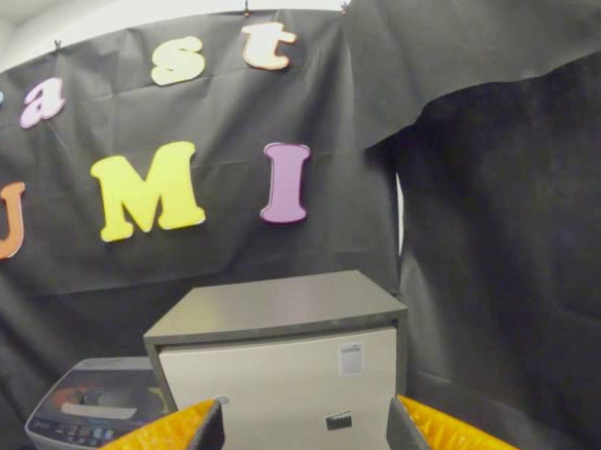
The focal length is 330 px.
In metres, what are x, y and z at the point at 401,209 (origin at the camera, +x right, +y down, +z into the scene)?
(0.319, -0.065, 1.021)

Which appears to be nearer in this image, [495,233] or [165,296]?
[495,233]

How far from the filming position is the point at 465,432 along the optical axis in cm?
9.0

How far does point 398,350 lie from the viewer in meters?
0.448

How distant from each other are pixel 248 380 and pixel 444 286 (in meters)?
0.632

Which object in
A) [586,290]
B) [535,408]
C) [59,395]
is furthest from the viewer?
[59,395]

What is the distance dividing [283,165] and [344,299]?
683mm

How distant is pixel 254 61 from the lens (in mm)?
1077

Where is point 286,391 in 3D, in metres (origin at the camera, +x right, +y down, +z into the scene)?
(-0.023, 0.284, 0.437)

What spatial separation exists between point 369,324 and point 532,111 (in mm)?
508

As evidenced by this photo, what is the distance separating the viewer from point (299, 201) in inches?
43.68

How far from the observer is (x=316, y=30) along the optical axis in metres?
1.110

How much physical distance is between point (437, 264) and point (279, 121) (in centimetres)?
73.0

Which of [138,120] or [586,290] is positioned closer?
[586,290]

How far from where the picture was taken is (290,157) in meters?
1.089

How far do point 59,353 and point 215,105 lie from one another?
121.9 cm

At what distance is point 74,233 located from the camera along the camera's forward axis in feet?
3.145

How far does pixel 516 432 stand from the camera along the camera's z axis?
515 millimetres

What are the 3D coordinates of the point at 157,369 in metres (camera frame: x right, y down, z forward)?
(-0.224, 0.245, 0.429)

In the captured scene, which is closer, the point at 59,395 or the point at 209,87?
the point at 59,395

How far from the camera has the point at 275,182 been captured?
3.561 feet

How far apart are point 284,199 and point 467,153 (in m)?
0.611

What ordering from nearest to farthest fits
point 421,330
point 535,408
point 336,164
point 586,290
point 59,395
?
point 586,290 → point 535,408 → point 59,395 → point 421,330 → point 336,164
